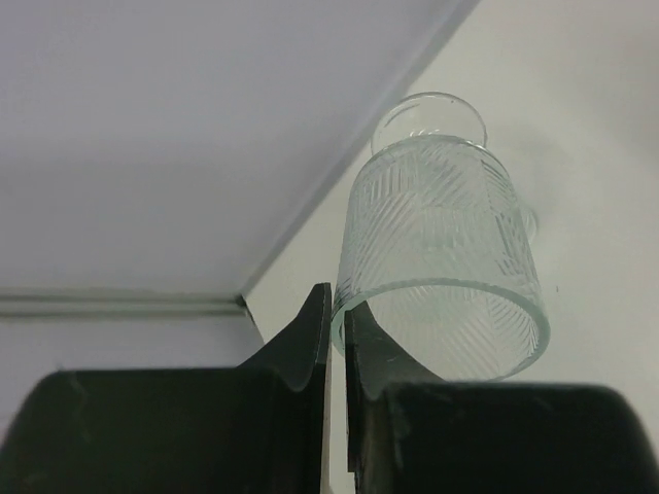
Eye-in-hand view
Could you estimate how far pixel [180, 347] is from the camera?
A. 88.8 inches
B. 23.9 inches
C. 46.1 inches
B. 23.9 inches
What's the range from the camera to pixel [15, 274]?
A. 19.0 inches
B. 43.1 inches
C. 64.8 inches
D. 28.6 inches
A. 19.0 inches
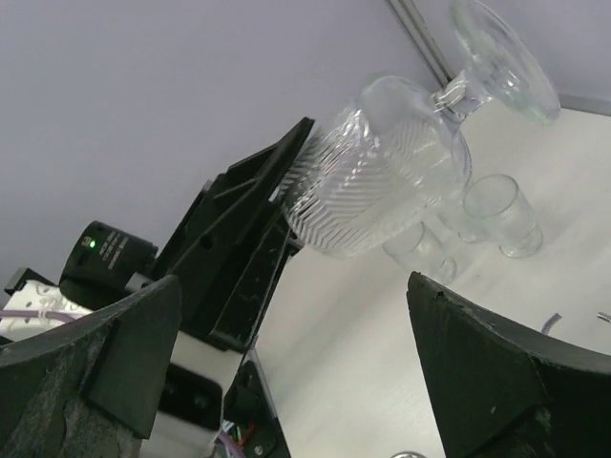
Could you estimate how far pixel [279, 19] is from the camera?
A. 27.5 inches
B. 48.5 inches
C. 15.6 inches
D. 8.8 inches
A. 27.5 inches
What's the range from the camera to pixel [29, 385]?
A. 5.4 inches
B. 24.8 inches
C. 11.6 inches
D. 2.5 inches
D. 2.5 inches
